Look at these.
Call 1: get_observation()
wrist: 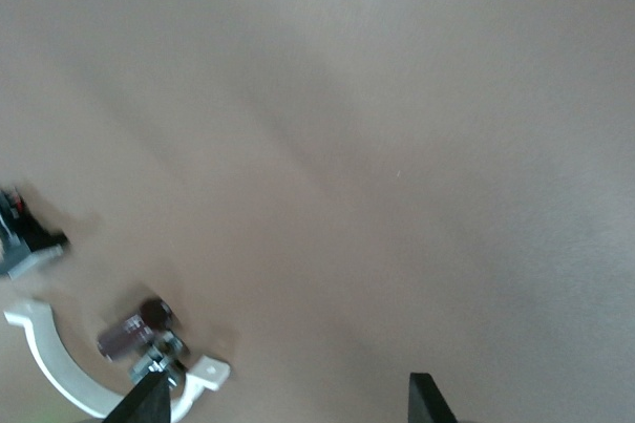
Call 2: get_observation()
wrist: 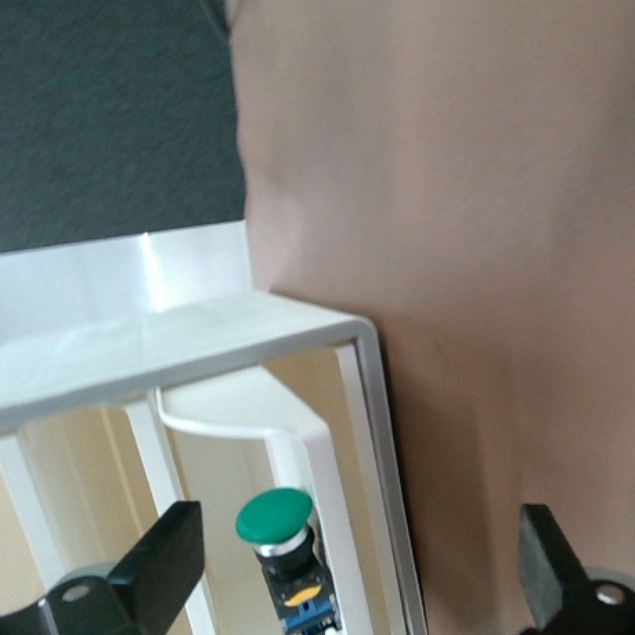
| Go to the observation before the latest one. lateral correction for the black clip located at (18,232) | 22 cm left |
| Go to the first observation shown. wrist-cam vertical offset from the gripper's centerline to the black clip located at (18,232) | 6 cm up |
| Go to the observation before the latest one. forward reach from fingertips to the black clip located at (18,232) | 15 cm |
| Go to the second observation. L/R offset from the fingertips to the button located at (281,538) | 5 cm left |
